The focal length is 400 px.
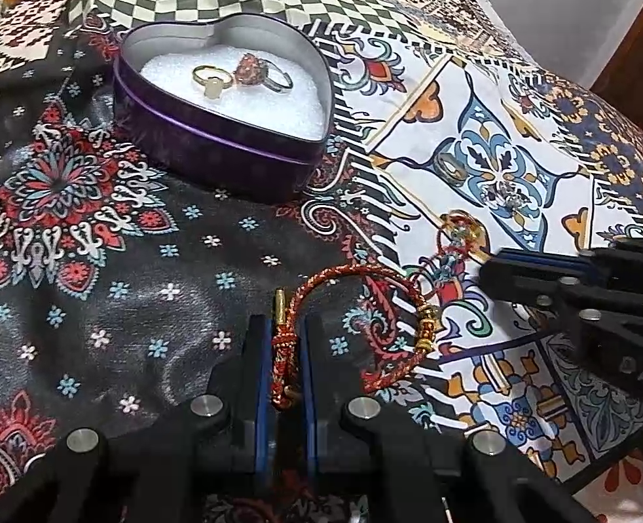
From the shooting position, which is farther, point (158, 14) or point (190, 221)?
point (158, 14)

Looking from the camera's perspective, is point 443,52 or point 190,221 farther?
point 443,52

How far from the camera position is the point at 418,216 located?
0.612 ft

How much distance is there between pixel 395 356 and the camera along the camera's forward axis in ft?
0.47

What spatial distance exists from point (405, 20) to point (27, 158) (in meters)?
0.27

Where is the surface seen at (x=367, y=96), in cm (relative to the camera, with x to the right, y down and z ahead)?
(2.8, -9.6, 22.2)

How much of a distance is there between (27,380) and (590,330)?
6.82 inches

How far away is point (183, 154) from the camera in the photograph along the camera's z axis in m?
0.14

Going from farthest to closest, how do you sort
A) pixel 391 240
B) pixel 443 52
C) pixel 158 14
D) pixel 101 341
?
pixel 443 52 → pixel 158 14 → pixel 391 240 → pixel 101 341

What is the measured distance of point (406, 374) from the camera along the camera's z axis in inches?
5.38

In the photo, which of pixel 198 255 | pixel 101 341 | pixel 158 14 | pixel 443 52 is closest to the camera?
pixel 101 341

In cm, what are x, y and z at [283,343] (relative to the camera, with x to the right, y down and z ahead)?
(-1.1, 2.5, 12.1)

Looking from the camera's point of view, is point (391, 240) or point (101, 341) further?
point (391, 240)

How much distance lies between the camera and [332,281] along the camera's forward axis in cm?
14.8

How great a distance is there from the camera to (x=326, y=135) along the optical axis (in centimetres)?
14.8

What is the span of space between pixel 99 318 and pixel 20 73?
0.15 m

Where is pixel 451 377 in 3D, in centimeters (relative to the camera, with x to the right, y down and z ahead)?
(4.8, 4.3, 14.0)

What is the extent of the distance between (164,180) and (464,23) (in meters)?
0.63

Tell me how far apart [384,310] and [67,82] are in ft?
0.56

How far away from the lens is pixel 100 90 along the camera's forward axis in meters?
0.16

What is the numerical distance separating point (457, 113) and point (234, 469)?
0.23m

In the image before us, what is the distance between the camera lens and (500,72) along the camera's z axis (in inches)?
10.50

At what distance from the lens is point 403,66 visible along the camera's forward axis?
0.733 feet
